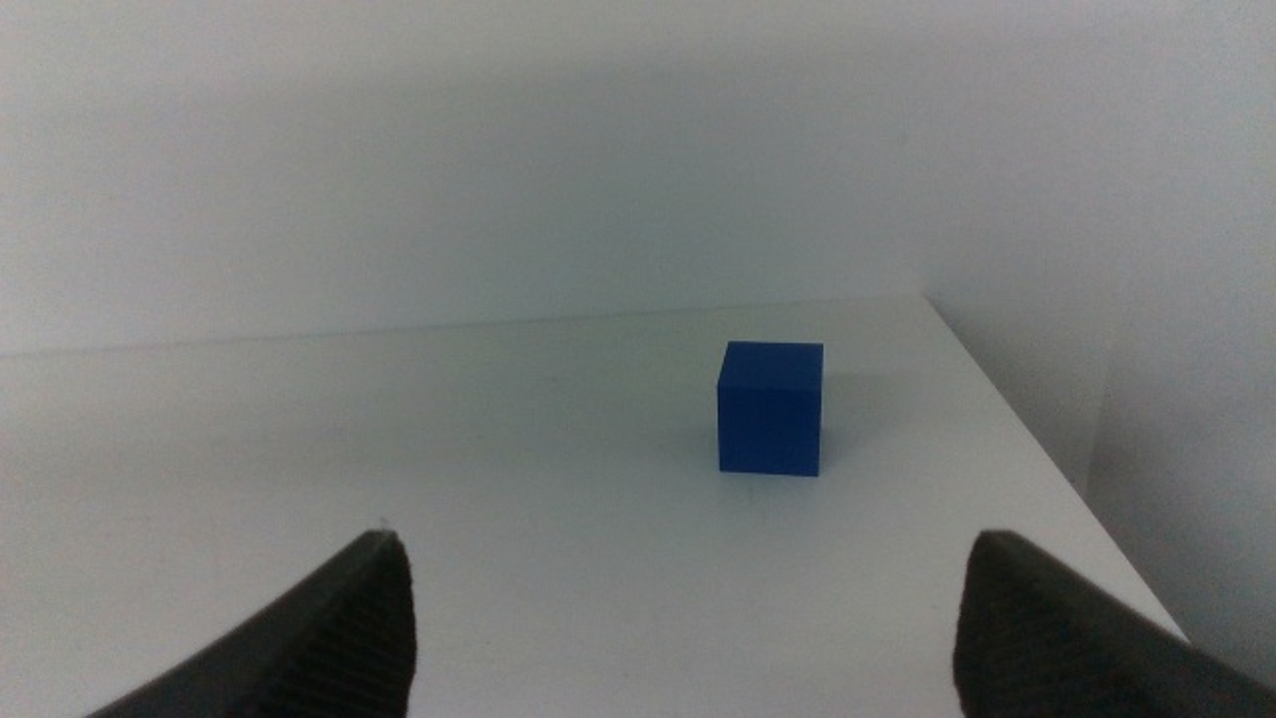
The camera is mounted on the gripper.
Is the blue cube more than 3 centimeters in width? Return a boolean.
true
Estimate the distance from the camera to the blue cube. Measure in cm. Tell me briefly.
About 44.1 centimeters from the camera.
